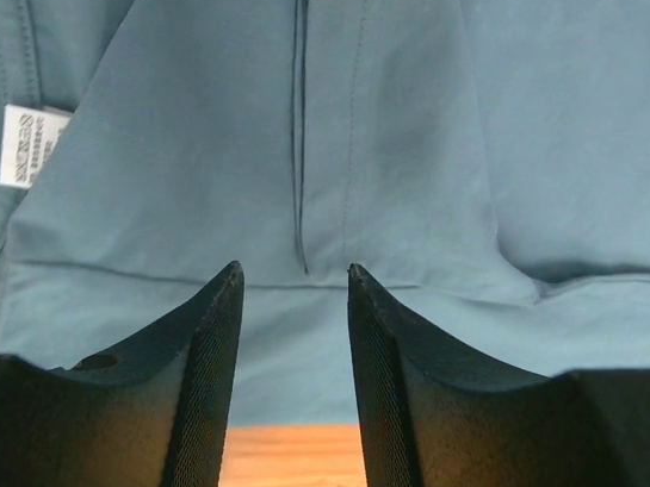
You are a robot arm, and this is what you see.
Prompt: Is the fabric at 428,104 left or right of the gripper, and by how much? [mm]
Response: About 49 mm right.

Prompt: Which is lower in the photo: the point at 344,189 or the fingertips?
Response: In the photo, the fingertips appear lower than the point at 344,189.

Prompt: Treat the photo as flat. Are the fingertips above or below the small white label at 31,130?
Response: In the photo, the fingertips are below the small white label at 31,130.

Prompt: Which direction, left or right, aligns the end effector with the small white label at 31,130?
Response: It's left for the small white label at 31,130.

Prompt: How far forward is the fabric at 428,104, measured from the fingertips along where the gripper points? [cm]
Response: Around 6.0 cm forward.

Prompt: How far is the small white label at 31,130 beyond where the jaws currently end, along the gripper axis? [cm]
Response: 2.7 cm along the approach axis.

